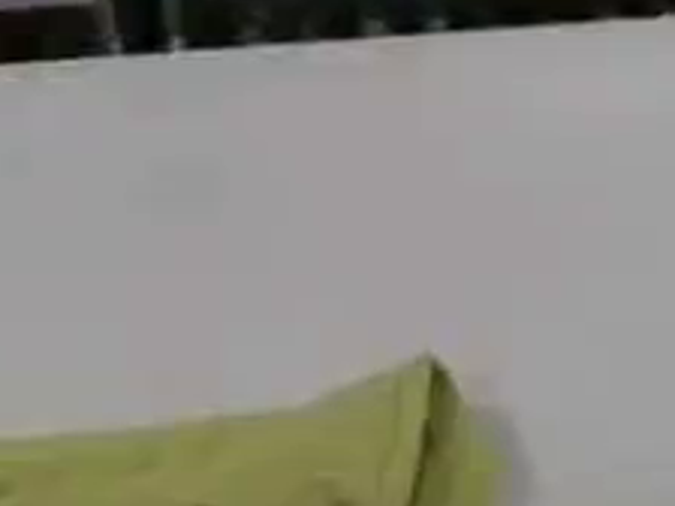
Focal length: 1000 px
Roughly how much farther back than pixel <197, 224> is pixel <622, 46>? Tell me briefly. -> Roughly 16.8cm farther from the camera.
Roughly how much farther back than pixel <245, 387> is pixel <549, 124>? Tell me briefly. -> Roughly 17.7cm farther from the camera.
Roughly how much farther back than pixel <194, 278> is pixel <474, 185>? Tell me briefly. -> Roughly 6.2cm farther from the camera.
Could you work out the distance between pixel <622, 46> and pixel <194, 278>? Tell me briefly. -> The distance is about 33.0cm.
